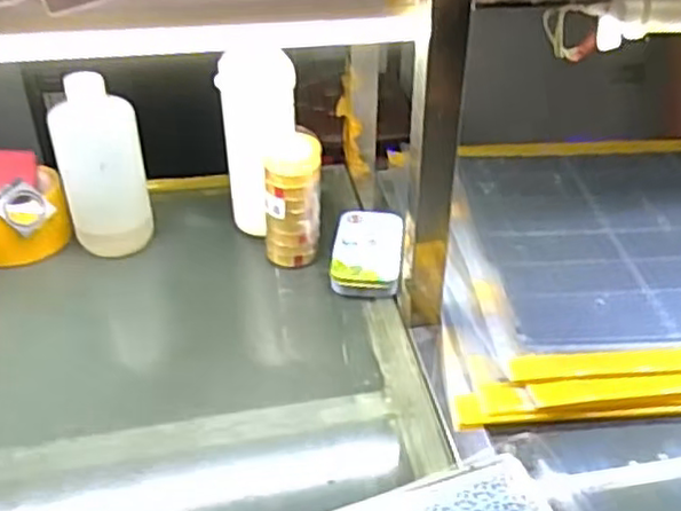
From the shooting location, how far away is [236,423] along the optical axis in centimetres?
57.1

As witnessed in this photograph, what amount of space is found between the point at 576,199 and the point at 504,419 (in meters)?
0.32

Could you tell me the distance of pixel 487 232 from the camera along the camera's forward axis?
751 millimetres

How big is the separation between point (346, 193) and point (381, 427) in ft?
1.04

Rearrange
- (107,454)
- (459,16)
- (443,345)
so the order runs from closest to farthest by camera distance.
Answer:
1. (459,16)
2. (107,454)
3. (443,345)

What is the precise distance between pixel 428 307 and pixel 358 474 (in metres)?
0.17

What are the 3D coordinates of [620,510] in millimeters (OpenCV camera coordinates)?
(350, 318, 934)

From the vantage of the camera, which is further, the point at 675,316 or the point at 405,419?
the point at 675,316

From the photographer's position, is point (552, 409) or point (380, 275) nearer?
point (552, 409)

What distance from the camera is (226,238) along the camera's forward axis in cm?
76.8

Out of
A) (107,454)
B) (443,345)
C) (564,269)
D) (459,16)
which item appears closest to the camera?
(459,16)

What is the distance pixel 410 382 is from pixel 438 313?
0.248ft

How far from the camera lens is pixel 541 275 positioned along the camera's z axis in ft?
2.30

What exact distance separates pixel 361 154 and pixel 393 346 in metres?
0.28

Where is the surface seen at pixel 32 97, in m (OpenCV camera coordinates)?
(-0.308, -0.158, 0.771)

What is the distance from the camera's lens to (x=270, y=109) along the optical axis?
0.70m

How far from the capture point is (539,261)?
2.349 ft

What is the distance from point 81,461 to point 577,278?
44.9cm

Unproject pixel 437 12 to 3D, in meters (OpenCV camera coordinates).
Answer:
(0.064, -0.160, 0.496)

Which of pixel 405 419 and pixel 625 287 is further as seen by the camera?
pixel 625 287

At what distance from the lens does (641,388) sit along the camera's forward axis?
59.4cm

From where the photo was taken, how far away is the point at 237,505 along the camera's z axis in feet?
1.70

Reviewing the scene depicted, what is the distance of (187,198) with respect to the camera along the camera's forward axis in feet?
2.55
